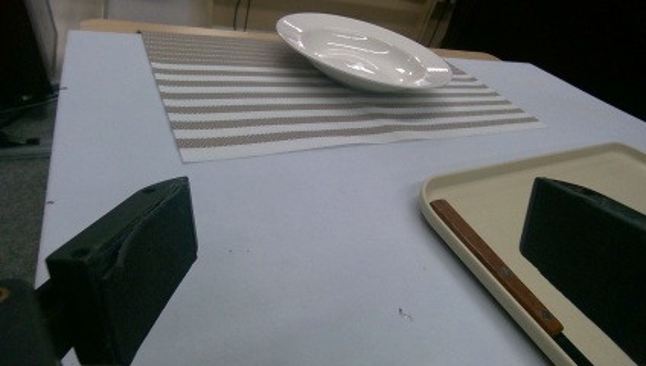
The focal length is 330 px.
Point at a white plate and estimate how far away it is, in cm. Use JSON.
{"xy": [366, 57], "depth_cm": 43.7}
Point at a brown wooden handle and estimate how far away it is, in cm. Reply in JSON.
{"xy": [460, 227], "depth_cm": 20.7}
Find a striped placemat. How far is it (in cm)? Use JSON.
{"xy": [255, 104], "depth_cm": 29.4}
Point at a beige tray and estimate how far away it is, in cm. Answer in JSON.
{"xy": [488, 191], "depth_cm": 27.1}
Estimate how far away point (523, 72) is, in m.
0.625
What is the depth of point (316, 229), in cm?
20.0
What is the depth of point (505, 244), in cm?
22.7
